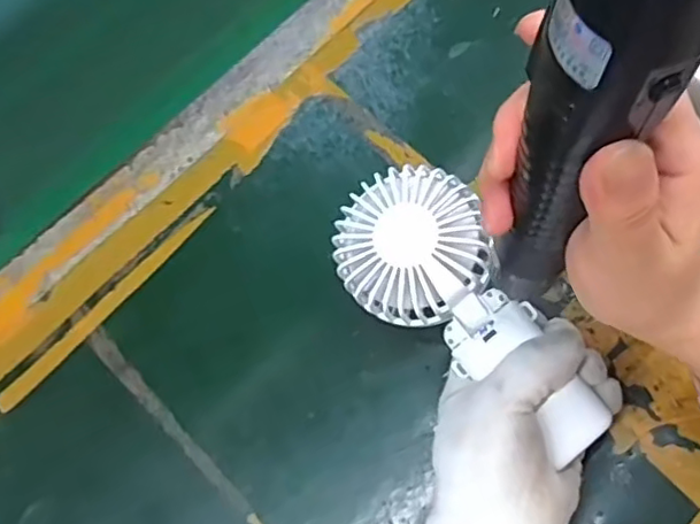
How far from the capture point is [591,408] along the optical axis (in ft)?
1.09

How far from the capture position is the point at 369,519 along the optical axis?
39.0 centimetres

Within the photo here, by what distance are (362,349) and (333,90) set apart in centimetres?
18.3

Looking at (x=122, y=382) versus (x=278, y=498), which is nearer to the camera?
(x=278, y=498)

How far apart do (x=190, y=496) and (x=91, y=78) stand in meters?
0.35

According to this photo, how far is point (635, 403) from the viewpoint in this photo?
367mm

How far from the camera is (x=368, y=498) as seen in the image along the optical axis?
0.39m

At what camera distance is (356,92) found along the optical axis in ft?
1.53

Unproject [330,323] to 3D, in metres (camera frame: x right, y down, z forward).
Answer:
(-0.007, 0.037, 0.421)

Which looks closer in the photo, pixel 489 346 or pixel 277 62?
pixel 489 346

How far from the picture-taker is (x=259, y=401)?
16.61 inches

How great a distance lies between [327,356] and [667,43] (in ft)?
1.01

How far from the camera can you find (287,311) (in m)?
0.43

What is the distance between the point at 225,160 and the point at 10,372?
180mm

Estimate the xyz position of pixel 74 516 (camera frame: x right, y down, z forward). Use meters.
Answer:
(-0.147, 0.143, 0.432)

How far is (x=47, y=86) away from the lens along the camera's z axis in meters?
0.58

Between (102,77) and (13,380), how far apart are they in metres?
0.26

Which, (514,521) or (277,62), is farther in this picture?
(277,62)

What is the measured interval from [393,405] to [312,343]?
0.06 metres

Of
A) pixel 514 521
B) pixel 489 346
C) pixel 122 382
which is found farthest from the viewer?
pixel 122 382

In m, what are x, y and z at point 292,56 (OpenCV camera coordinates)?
(-0.036, -0.146, 0.488)

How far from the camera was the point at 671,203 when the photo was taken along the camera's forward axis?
0.20 m

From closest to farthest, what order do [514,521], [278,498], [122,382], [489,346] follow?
[514,521] → [489,346] → [278,498] → [122,382]
